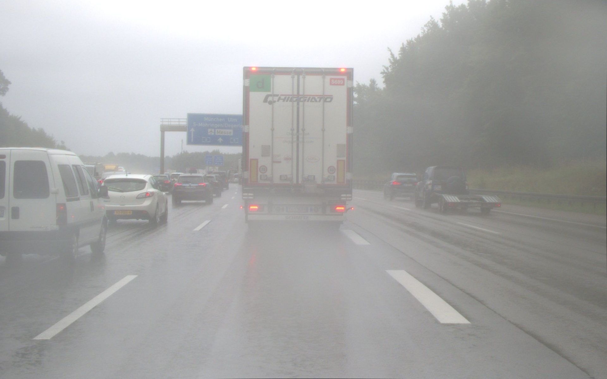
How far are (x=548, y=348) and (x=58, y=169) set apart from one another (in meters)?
9.26

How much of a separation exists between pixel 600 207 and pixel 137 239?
1002 inches

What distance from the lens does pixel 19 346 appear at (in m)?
16.2

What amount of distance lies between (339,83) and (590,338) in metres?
15.8

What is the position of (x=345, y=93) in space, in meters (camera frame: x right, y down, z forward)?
(1.03, -2.13, 25.29)

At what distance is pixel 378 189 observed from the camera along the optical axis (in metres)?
25.3

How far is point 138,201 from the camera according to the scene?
2963cm

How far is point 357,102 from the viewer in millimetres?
25327

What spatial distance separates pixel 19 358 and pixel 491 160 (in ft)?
85.4

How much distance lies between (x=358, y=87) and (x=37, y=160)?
10486 mm

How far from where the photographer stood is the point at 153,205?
29.7 metres

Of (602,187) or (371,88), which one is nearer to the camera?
(371,88)

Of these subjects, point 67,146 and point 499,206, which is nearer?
point 67,146

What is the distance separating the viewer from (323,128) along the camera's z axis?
25322 millimetres

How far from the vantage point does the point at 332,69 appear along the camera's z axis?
25250mm

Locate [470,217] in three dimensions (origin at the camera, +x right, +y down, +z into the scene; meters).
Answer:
(6.19, 1.14, 39.64)

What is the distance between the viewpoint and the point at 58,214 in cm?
1632

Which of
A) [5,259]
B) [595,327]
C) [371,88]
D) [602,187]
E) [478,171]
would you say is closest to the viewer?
[595,327]

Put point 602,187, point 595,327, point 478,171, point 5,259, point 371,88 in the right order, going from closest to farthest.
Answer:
1. point 595,327
2. point 5,259
3. point 371,88
4. point 478,171
5. point 602,187

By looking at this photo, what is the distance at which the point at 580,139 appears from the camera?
78299 millimetres

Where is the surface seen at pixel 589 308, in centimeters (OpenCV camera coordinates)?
(316, 134, 1189)

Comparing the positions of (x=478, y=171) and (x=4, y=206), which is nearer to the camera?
(x=4, y=206)

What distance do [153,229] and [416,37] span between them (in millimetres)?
9293
